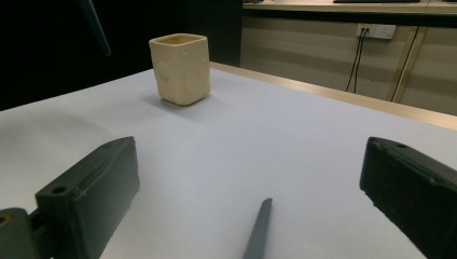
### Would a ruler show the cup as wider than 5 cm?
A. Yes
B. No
A. Yes

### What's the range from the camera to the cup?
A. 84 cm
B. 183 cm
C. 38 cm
C. 38 cm

